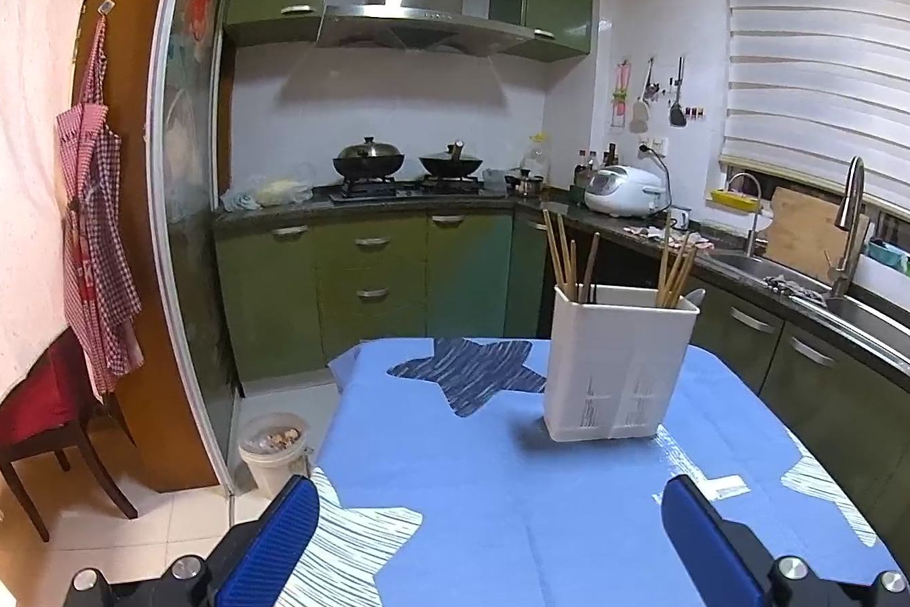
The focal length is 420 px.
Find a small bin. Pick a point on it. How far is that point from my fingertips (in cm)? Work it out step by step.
Where the fingertips would meet: pixel (489, 473), depth ~ 13.1 cm
Small bin: pixel (616, 352), depth ~ 39.2 cm
Forward = object depth - fingertip depth = 39.2 - 13.1 = 26.1 cm
Right of the fingertips ~ 12.3 cm
Down from the fingertips ~ -4.7 cm
Distance = sqrt(forward**2 + right**2 + down**2) = sqrt(26.1**2 + 12.3**2 + (-4.7)**2) = 29.2 cm
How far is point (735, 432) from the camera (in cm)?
47.1
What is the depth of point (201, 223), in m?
1.177
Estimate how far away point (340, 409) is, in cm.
47.3
